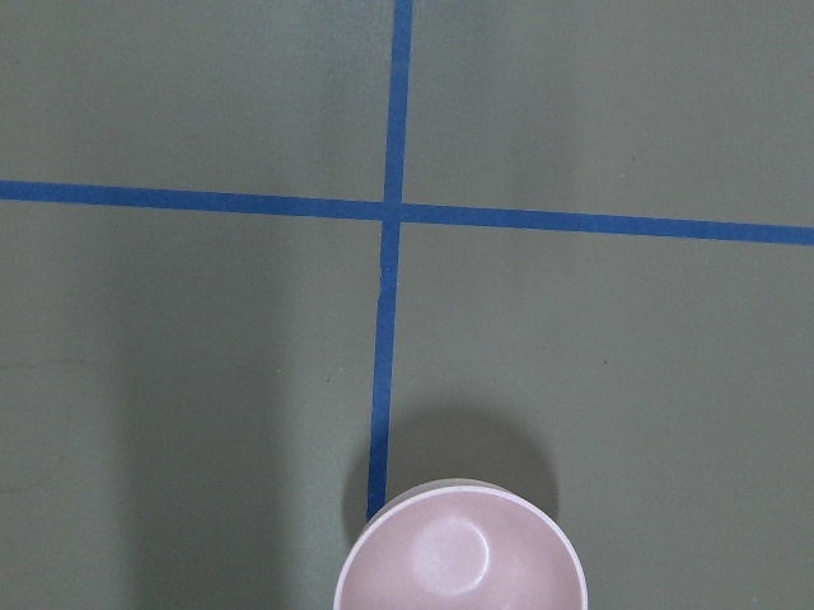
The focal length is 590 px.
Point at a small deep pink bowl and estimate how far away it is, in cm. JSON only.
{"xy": [455, 543], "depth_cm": 32.5}
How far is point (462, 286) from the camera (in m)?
0.33
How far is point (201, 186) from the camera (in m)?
0.31
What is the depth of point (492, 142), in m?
0.32
